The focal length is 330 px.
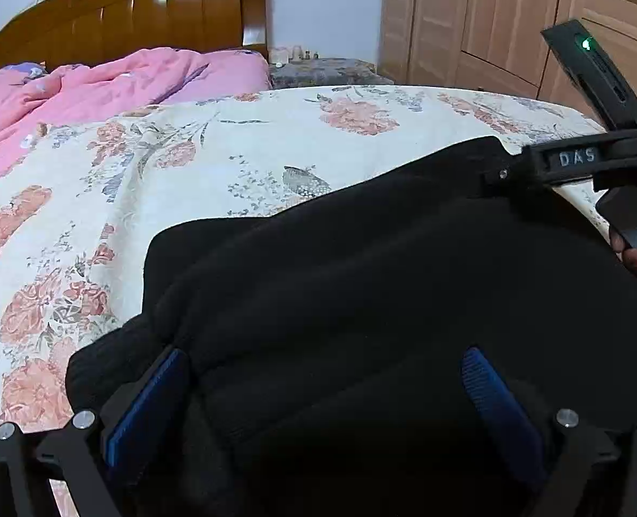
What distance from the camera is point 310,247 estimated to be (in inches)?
6.00

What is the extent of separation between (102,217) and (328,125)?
25.8cm

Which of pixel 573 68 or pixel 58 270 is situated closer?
pixel 573 68

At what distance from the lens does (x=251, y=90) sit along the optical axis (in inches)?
35.24

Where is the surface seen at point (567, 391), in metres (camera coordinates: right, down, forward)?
(0.127, 0.069, 0.124)

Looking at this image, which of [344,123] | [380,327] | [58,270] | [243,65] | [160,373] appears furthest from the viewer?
[243,65]

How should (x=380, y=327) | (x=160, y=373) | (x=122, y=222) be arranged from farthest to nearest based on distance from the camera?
(x=122, y=222) → (x=380, y=327) → (x=160, y=373)

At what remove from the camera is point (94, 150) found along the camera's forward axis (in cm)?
36.8

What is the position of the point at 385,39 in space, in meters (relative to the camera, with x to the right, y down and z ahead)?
(0.346, -1.148, 1.436)

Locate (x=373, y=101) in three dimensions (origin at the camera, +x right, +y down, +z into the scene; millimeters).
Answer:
(75, -215, 413)

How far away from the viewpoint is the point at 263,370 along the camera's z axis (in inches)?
4.62

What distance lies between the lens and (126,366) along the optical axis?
12.2 centimetres

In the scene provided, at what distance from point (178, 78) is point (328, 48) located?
1007mm

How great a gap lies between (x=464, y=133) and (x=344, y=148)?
0.534ft

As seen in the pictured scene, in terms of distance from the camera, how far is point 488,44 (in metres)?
0.746

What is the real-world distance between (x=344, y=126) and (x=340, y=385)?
12.14 inches

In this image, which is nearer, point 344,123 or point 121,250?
point 121,250

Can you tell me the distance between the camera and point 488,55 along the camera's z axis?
30.05 inches

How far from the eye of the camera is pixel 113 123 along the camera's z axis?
42.7 cm

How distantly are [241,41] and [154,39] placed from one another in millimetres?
435

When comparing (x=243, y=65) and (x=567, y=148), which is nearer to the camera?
(x=567, y=148)

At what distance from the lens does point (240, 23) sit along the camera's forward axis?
1235 millimetres

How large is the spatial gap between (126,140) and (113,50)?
1380mm
